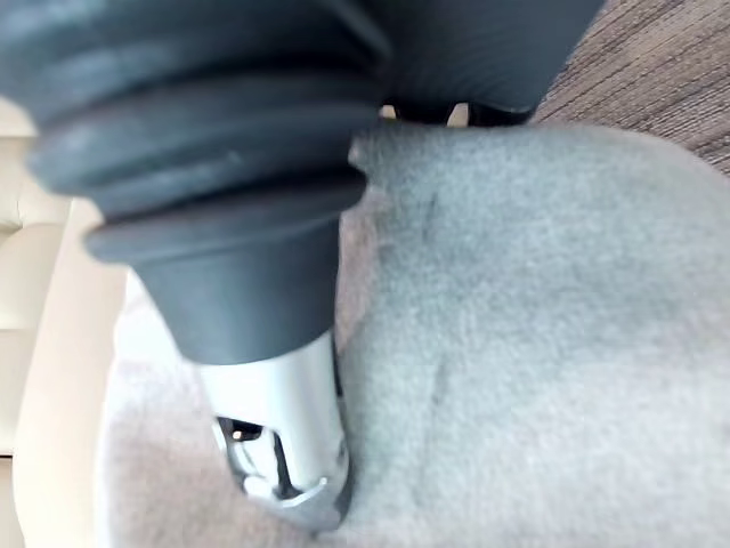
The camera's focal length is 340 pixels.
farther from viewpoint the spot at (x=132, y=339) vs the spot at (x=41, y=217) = The spot at (x=41, y=217)
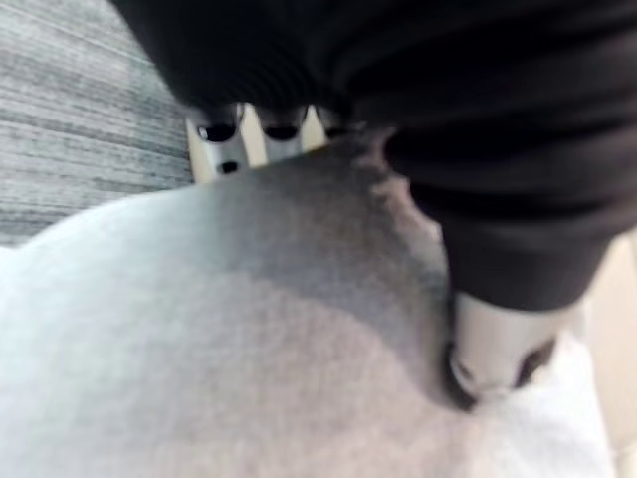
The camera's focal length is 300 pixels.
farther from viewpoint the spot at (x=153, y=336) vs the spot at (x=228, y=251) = The spot at (x=228, y=251)
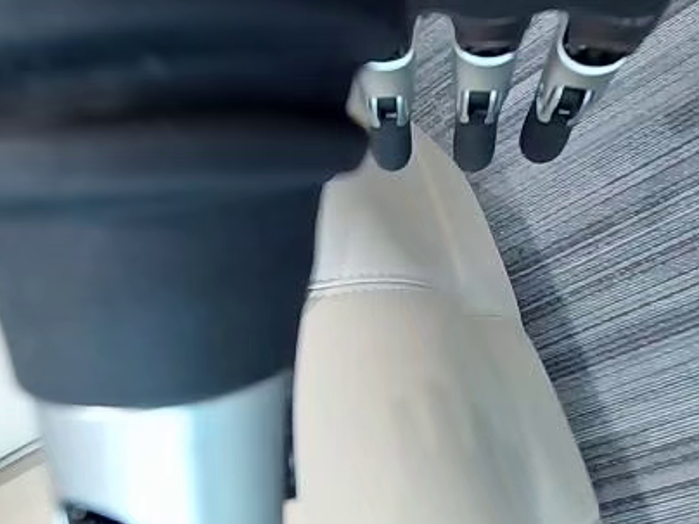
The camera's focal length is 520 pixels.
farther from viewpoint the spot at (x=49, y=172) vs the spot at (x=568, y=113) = The spot at (x=568, y=113)
